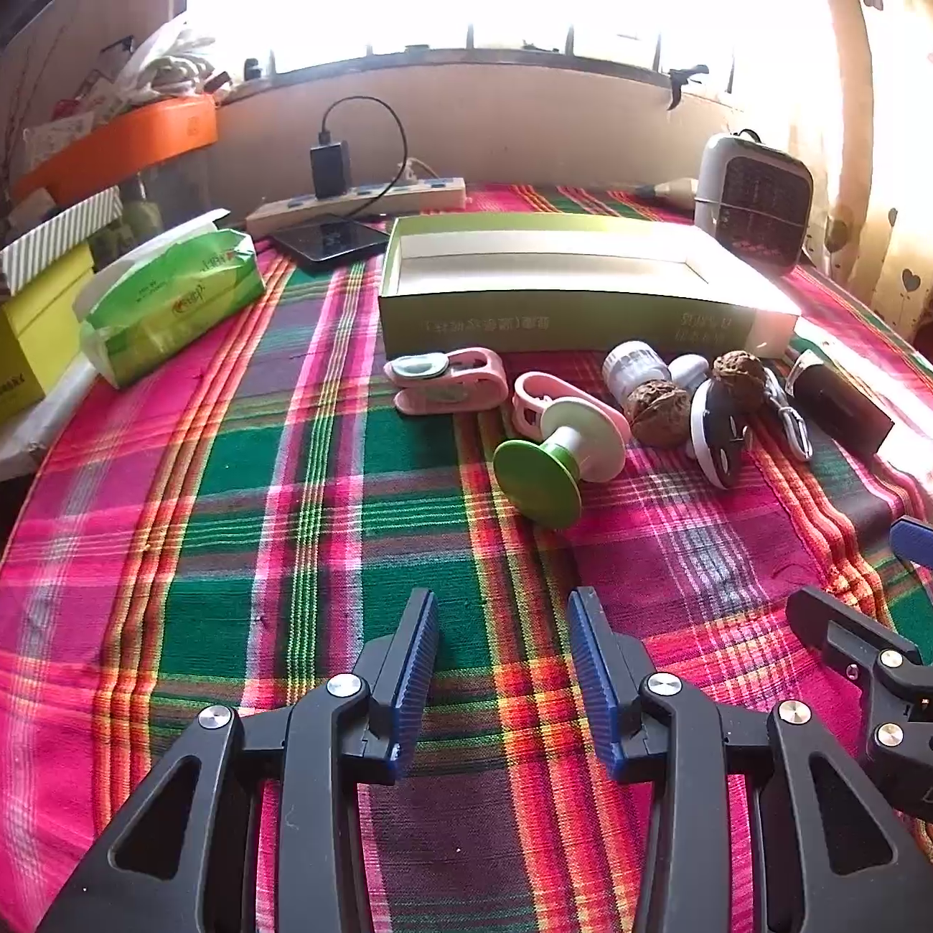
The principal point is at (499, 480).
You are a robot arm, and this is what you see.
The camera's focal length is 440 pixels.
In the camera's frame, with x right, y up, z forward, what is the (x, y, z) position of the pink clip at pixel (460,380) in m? [-0.016, 0.043, 0.172]
